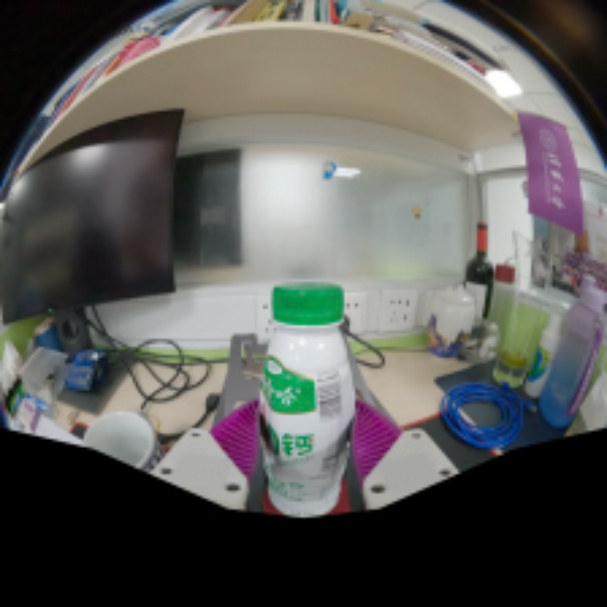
- Is the bottle near x=307, y=396 nearer to the point the photo was taken from than point x=280, y=256? Write 1 for yes and 0 for no.
- 1
- The tabletop near x=407, y=394 is how far from the bottle near x=307, y=396 (centimeters)?
- 30.2 cm
- Depth to the tabletop near x=407, y=394, please. I need it in centimeters.
- 33.1 cm
